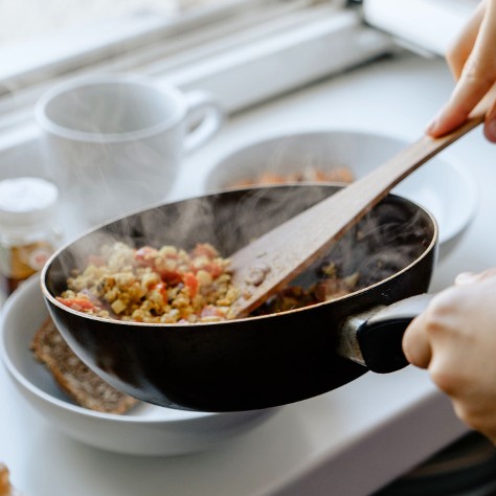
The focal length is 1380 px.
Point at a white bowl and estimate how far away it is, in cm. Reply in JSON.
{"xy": [360, 158], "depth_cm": 98.1}
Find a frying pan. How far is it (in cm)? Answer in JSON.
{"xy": [261, 338], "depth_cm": 65.7}
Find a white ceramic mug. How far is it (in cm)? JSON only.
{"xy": [120, 139], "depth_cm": 86.4}
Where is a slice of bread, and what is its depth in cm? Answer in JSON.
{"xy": [76, 374], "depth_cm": 78.7}
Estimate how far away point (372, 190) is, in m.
0.759
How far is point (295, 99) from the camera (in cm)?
111.9
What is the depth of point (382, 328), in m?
0.636
